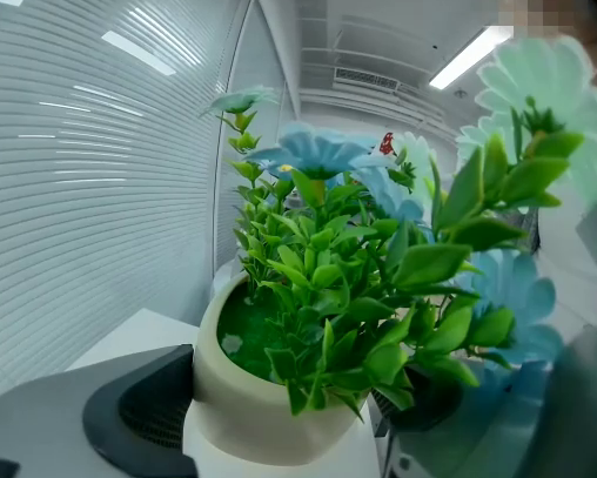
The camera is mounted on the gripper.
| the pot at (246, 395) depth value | 57 mm. |
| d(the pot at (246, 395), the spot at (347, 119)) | 3601 mm. |
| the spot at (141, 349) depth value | 255 mm. |
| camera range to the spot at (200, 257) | 803 mm. |
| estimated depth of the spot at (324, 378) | 61 mm. |
